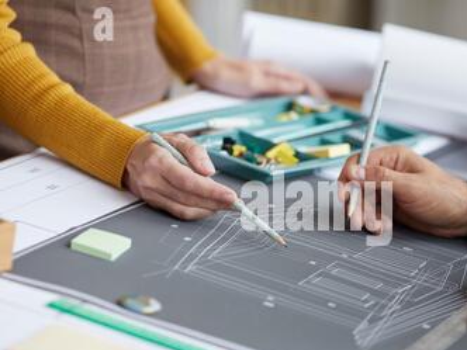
farther target (the green plastic tray, the silver pen at x=237, y=203) ... the green plastic tray
the white pencil at x=369, y=137 camera distance ... 1.72 m
Distance (the blueprint at x=301, y=295, the white pencil at x=369, y=137) ... 0.28 m
the blueprint at x=301, y=295 range from camera ... 1.50 m
distance from camera to point x=192, y=187 ... 1.63 m
the green plastic tray at x=279, y=134 / the silver pen at x=237, y=203 distance ... 0.33 m
3D dist point x=192, y=187 to point x=218, y=280 ... 0.16 m
